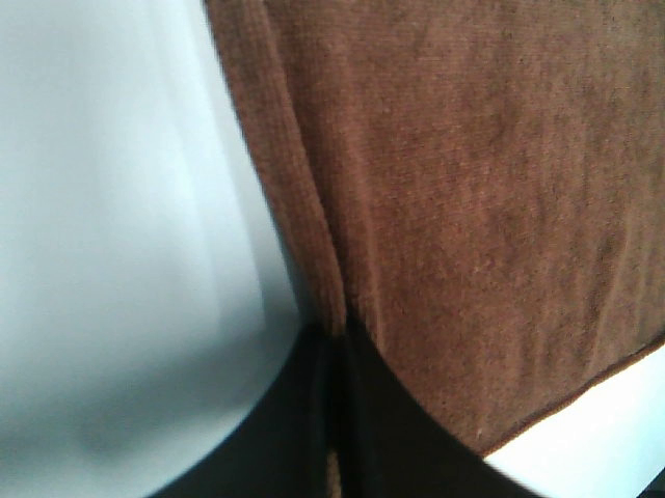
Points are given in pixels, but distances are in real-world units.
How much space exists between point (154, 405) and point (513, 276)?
116 millimetres

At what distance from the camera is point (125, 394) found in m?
0.098

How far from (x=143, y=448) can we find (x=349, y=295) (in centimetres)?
5.4

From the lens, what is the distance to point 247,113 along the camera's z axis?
103 mm

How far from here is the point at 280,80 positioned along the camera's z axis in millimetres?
104

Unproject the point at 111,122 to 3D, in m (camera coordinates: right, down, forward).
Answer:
(-0.038, -0.018, 0.090)

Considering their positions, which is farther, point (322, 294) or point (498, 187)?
point (498, 187)

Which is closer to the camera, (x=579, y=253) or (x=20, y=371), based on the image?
(x=20, y=371)

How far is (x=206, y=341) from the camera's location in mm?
107

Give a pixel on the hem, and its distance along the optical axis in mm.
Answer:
(313, 229), 113 mm

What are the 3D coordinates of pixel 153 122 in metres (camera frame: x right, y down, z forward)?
(-0.033, -0.019, 0.095)

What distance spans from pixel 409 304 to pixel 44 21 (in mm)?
103

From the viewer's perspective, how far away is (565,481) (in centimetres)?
21.3

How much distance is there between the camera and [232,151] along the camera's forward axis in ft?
0.343

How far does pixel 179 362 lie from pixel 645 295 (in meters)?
0.216

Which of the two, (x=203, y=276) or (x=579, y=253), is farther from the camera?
(x=579, y=253)

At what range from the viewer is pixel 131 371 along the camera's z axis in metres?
0.099

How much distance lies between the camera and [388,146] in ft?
0.416
